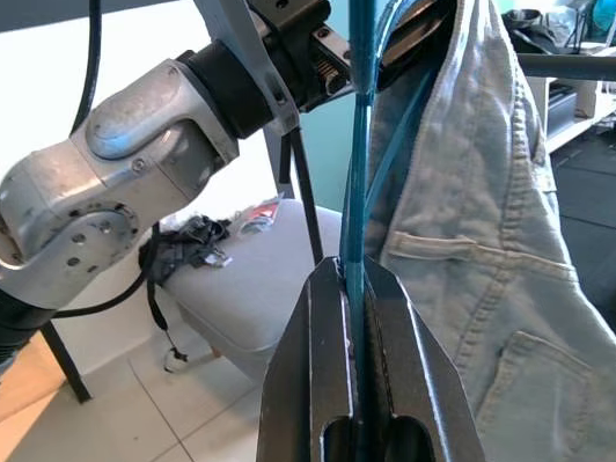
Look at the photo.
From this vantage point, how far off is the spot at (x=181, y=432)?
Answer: The camera is 118.1 cm from the spot at (x=181, y=432).
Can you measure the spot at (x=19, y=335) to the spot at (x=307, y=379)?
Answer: Just about 23.2 cm.
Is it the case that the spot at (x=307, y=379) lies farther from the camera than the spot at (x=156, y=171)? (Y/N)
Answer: N
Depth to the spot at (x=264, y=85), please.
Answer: Approximately 21.8 cm.
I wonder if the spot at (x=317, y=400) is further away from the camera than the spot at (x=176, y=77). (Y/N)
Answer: N
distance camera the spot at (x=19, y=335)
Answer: The spot at (x=19, y=335) sits about 24.5 cm away.
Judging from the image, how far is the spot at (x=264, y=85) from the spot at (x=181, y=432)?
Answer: They're about 115.5 cm apart.
